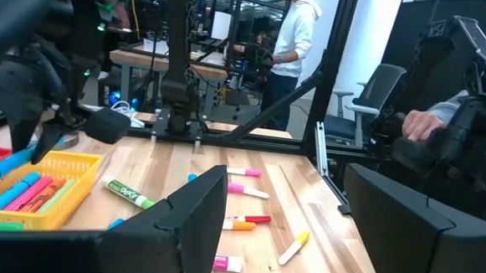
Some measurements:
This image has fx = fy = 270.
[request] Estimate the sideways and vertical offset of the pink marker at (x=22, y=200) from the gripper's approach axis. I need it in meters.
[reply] Move the gripper 0.345 m to the left and 0.161 m down.
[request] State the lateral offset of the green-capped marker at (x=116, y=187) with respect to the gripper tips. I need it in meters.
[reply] 0.257 m to the left, more or less.
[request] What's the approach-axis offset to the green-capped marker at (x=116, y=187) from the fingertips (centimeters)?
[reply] Roughly 29.1 cm ahead of the tips.
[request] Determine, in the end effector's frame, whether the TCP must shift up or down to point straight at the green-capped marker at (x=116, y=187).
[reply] Go down.
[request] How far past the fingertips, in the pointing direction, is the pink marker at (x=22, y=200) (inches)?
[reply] Still 8.5 in.
